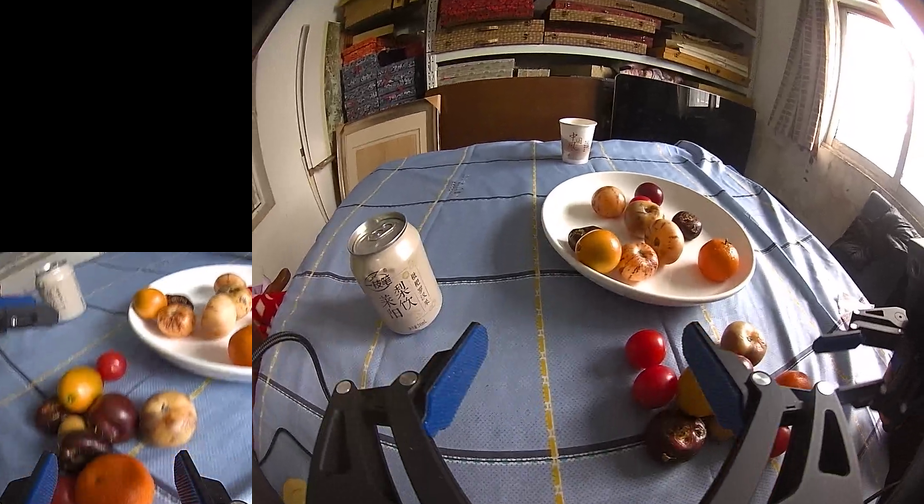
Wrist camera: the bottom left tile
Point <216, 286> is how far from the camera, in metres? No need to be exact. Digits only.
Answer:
0.32
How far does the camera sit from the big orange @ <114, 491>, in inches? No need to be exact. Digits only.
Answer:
5
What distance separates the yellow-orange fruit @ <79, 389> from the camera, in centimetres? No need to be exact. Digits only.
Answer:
20
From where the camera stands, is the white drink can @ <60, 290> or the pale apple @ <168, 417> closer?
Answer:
pale apple
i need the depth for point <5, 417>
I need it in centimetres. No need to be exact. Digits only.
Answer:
26
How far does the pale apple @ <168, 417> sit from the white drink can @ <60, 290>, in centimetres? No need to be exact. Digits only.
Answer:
28
